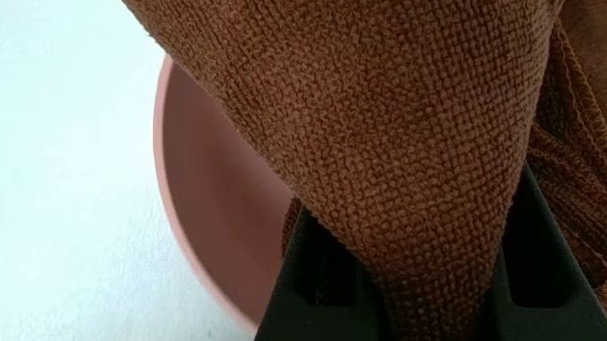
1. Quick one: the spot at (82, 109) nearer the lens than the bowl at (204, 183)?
No
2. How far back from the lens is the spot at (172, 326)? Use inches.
Around 9.8 inches
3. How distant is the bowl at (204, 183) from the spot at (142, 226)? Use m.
Around 0.052 metres
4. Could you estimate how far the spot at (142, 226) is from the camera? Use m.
Around 0.251 metres
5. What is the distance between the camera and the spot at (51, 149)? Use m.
Around 0.254 metres
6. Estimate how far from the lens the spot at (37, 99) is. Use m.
Around 0.255 metres
